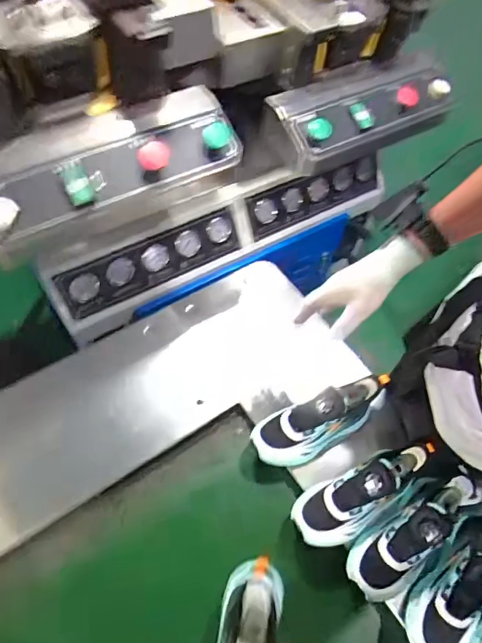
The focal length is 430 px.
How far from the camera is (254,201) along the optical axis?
1.04 meters

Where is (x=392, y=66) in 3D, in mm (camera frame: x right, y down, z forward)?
(325, -544, 937)

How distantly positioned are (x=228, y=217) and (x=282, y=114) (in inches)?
9.98

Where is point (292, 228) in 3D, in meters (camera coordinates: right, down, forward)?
(0.133, -0.238, 1.119)

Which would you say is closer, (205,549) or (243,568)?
(243,568)

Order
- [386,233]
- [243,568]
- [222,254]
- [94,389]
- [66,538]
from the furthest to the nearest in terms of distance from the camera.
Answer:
[386,233]
[222,254]
[94,389]
[66,538]
[243,568]

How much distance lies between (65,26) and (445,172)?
1.02m

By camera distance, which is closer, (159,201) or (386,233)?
(159,201)

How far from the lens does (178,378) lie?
82.3 cm

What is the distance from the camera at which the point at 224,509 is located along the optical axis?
0.70 meters

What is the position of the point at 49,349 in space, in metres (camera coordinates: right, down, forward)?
(-0.666, 0.097, 1.502)

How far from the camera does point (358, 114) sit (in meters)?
0.89

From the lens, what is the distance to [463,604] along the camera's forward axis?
0.56 metres

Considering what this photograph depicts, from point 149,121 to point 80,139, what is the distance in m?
0.11

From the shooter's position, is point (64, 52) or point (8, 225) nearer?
point (8, 225)

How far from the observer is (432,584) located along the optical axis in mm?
587

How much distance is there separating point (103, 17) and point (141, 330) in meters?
0.49

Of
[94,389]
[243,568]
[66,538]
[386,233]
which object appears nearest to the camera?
[243,568]

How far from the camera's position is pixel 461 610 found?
0.56 metres

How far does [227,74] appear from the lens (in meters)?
0.86

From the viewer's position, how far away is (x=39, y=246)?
0.63 meters

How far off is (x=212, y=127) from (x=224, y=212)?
1.060 feet

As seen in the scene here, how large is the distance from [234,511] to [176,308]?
37.9 cm
